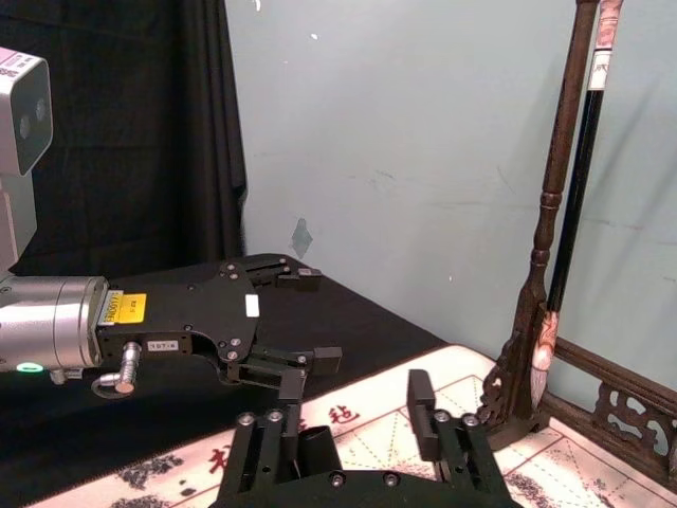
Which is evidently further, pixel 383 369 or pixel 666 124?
pixel 383 369

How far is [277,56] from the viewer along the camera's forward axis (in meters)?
0.730

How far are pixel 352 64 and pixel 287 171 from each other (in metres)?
0.253

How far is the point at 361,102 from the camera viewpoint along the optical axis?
0.579 m

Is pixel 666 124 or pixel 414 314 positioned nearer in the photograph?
pixel 666 124

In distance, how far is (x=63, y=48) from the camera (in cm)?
71.0

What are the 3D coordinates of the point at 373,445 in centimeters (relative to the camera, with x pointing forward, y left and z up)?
(34.6, -3.2, -15.9)

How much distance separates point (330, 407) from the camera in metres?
0.391

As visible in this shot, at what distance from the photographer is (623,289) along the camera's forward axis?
35.4 centimetres

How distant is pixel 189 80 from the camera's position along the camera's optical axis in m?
0.816

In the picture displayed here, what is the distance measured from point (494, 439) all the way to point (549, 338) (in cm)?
10.4

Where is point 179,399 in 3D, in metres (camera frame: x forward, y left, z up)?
(0.389, 0.147, -0.137)

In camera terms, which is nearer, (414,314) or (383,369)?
(383,369)

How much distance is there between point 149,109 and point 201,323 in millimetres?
708

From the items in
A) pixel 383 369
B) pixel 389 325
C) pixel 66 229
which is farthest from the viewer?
pixel 66 229

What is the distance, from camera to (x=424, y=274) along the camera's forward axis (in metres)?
0.539

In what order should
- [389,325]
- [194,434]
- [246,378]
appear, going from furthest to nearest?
[389,325] → [194,434] → [246,378]

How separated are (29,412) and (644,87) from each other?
579mm

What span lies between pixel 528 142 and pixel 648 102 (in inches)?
3.98

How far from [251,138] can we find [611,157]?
2.236 ft

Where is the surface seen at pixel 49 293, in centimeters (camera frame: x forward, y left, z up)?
(24.5, 17.0, -2.3)

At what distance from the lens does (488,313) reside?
467mm

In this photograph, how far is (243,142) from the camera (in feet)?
2.962
